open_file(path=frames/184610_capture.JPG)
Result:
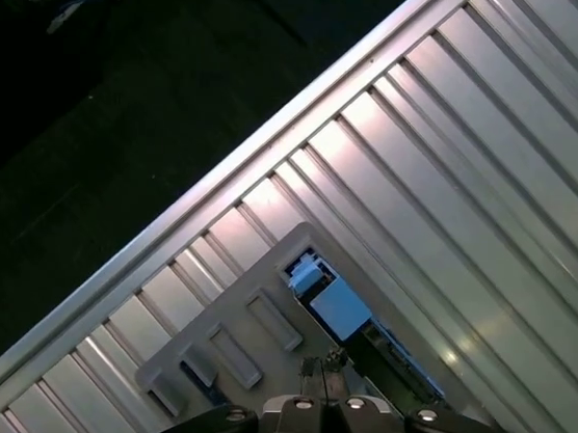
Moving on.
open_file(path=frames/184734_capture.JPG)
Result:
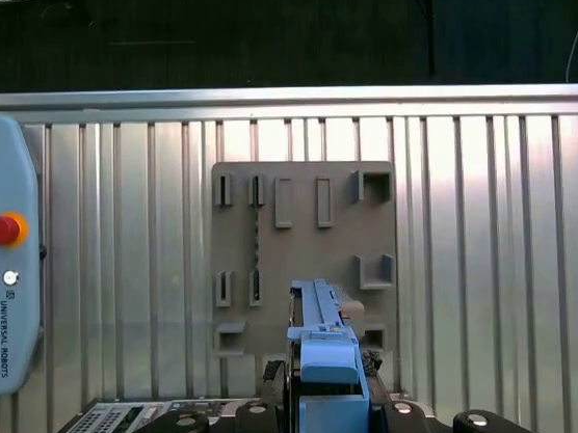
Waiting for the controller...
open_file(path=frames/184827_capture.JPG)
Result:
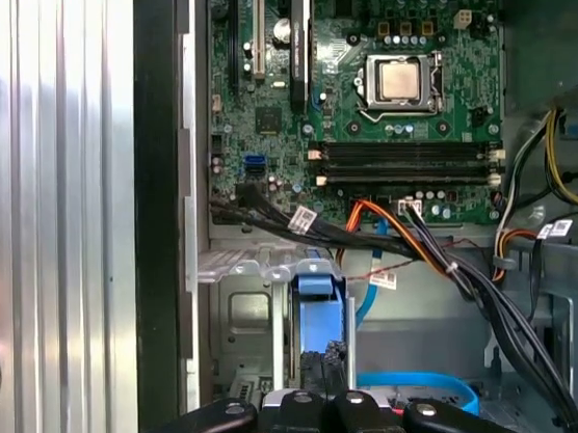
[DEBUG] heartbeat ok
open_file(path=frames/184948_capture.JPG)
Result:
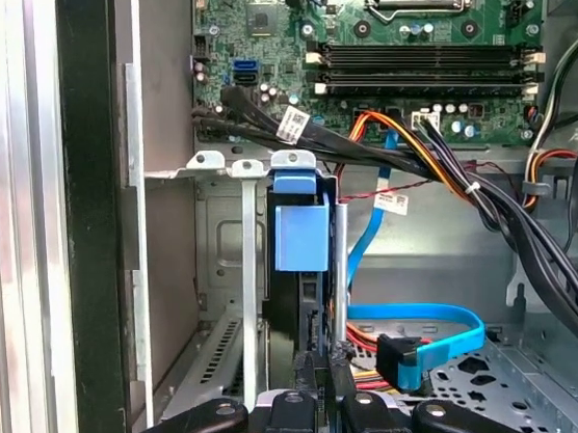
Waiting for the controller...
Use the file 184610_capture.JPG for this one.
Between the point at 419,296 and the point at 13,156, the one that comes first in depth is the point at 419,296.
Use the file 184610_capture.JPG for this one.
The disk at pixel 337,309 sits 21.0cm from the camera.
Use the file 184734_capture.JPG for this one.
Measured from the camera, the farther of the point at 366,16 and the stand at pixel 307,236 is the point at 366,16.
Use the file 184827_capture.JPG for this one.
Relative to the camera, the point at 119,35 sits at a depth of 35.9cm.
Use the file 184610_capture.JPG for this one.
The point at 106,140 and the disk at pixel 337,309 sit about 115.4cm from each other.
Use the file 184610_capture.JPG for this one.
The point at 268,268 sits 36.1cm from the camera.
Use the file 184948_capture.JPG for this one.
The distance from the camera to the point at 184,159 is 27.6cm.
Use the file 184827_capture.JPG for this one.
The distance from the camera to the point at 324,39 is 34.0cm.
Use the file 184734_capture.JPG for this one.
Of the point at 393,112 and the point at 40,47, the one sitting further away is the point at 40,47.
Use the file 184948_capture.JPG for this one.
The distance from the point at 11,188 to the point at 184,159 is 16.4cm.
